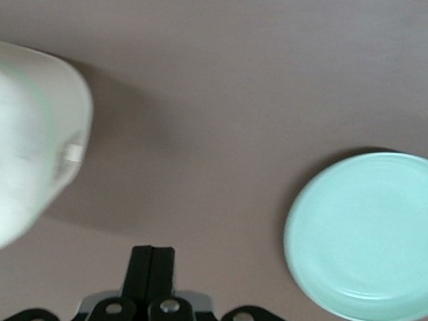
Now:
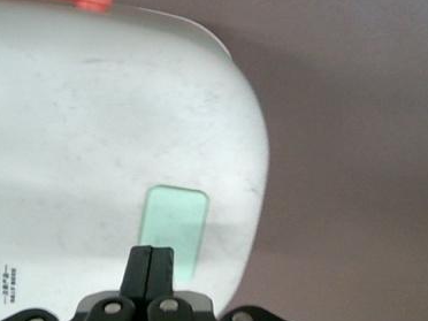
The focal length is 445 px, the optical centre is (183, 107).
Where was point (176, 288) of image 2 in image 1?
out of view
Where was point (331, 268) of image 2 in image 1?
hidden
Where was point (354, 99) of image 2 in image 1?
[180, 126]
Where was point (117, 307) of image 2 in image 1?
on the gripper
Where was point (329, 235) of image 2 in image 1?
[162, 226]
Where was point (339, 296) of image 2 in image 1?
hidden
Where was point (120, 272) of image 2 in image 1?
out of view
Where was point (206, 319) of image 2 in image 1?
on the gripper
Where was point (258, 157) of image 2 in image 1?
[27, 139]
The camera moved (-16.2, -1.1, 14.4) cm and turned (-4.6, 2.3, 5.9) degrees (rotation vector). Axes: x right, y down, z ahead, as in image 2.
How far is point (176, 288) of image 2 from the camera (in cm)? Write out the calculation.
Match in image 1: out of view, so can't triangulate
Estimated depth ≈ 19.5 cm
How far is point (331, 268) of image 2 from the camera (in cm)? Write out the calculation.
Match in image 1: hidden, so can't triangulate
Estimated depth ≈ 39.6 cm
